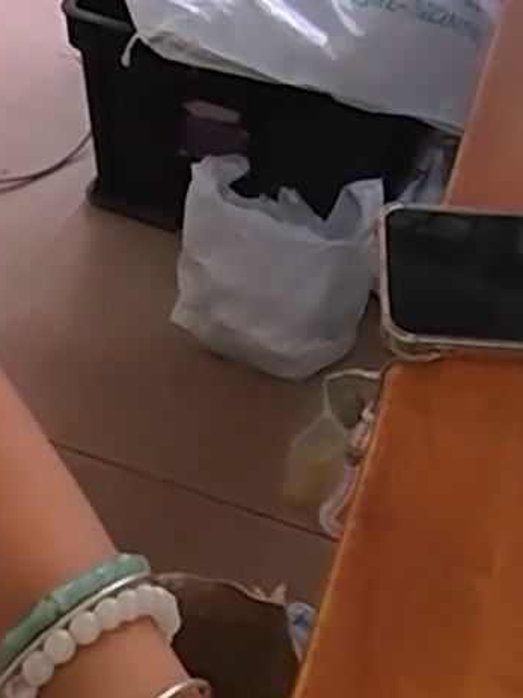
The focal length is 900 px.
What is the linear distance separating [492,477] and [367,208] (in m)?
0.737

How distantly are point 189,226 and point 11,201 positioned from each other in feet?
1.144

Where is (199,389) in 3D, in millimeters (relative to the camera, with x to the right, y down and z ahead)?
(-77, 48, 1135)

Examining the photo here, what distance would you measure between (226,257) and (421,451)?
27.83 inches

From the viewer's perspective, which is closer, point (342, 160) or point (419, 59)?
point (419, 59)

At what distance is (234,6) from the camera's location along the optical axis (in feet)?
2.389

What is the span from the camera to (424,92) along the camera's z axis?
0.830 m

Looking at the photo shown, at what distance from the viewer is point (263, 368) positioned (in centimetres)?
109.0

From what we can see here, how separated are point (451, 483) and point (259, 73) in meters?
0.514

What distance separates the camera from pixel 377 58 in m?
0.798

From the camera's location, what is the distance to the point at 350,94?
0.810 m

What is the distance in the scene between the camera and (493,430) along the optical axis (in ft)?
1.116

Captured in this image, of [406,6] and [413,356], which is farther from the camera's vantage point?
[406,6]

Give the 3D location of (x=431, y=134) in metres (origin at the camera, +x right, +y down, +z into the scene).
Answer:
(0.175, -0.220, 0.902)

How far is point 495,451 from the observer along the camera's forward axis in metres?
0.335

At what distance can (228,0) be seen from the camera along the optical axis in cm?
72.8

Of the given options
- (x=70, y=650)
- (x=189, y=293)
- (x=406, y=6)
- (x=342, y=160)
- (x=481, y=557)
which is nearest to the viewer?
(x=70, y=650)

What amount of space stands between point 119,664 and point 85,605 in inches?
0.66

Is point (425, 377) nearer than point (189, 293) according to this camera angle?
Yes

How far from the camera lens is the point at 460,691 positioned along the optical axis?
285 mm

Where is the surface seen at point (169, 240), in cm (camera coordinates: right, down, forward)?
(-12.4, -14.8, 120.7)

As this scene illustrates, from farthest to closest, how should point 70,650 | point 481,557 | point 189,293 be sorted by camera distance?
point 189,293 → point 481,557 → point 70,650

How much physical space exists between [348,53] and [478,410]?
529 mm
